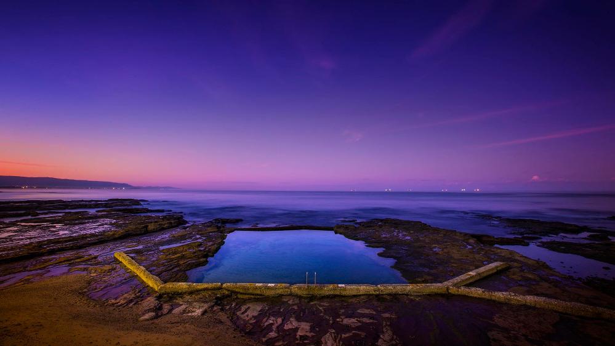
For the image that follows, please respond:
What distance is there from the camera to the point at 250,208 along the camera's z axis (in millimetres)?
46750

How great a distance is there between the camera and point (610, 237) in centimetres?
1825

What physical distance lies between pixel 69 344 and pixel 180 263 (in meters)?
6.72

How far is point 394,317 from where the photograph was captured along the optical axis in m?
6.34

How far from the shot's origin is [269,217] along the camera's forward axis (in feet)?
110

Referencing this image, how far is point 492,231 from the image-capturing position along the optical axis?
2186 cm

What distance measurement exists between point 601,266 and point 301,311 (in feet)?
47.9

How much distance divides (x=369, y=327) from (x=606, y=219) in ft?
141

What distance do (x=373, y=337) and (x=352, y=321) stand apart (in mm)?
672

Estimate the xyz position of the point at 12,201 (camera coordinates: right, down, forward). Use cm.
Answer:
(-5748, 545, 4831)

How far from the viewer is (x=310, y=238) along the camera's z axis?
19328mm

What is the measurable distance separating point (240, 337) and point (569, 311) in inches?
329

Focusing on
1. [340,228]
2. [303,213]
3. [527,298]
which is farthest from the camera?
[303,213]

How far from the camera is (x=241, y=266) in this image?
40.6ft

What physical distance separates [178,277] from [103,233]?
36.3 ft

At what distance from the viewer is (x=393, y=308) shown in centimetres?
684

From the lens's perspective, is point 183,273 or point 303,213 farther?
point 303,213

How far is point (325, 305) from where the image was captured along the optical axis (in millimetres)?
6953

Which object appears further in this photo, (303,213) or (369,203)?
(369,203)

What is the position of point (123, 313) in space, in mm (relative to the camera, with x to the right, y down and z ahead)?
(-4687, 3582, 6324)

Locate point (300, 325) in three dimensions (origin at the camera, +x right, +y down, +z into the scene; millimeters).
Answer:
(-178, 3679, 5996)

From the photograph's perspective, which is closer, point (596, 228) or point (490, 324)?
point (490, 324)

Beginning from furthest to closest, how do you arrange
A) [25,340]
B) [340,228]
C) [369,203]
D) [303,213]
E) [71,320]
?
[369,203] → [303,213] → [340,228] → [71,320] → [25,340]
